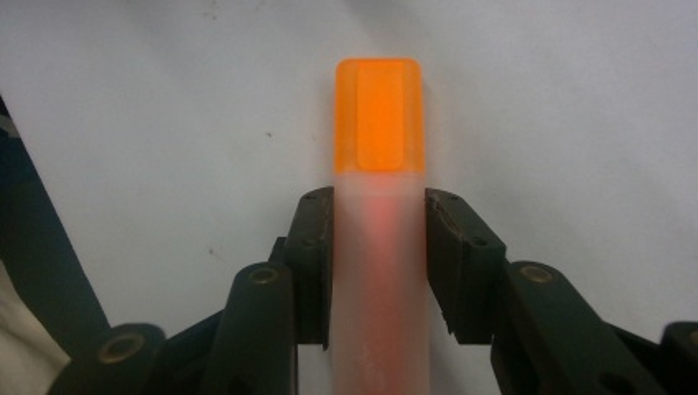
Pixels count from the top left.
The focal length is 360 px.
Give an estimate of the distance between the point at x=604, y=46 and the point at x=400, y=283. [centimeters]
About 10.8 centimeters apart.
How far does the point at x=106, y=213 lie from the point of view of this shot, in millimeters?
It's roughly 115 millimeters from the lens.
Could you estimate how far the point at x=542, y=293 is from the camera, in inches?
Its depth is about 2.5 inches.
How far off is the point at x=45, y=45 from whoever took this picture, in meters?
Looks like 0.125 meters.
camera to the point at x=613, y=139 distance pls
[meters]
The camera is 0.114 meters from the point at x=613, y=139.
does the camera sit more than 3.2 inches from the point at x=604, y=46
Yes
